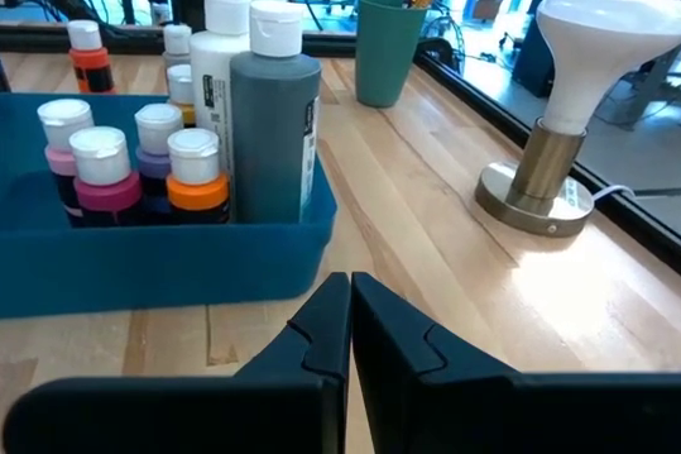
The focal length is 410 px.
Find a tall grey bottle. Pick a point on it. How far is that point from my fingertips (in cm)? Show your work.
Where the fingertips would meet: pixel (357, 294), depth ≈ 10.9 cm
Tall grey bottle: pixel (274, 73), depth ≈ 20.3 cm
Forward = object depth − fingertip depth = 20.3 − 10.9 = 9.4 cm
Right of the fingertips ≈ -3.2 cm
Down from the fingertips ≈ -9.3 cm
Total distance = √(forward² + right² + down²) = √(9.4² + (-3.2)² + (-9.3)²) = 13.6 cm
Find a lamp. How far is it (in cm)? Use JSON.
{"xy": [605, 34], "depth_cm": 25.6}
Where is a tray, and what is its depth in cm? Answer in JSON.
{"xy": [8, 264], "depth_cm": 20.8}
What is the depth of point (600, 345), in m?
0.259
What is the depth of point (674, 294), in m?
0.304
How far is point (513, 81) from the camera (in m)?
3.677
